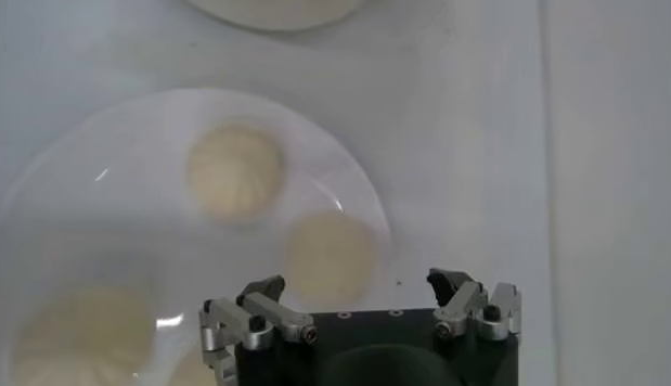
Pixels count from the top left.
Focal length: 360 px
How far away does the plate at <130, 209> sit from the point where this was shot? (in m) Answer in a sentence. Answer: The camera is separated from the plate at <130, 209> by 0.292 m.
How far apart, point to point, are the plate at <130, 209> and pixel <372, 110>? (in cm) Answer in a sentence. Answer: The segment joining the plate at <130, 209> and pixel <372, 110> has a length of 25.8 cm.
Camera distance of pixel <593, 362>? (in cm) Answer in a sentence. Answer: From where the picture was taken, pixel <593, 362> is about 44.2 cm away.
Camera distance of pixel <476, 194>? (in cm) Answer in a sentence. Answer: The camera is separated from pixel <476, 194> by 43.0 cm.
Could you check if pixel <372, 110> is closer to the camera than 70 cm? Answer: yes
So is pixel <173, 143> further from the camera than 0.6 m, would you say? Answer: no
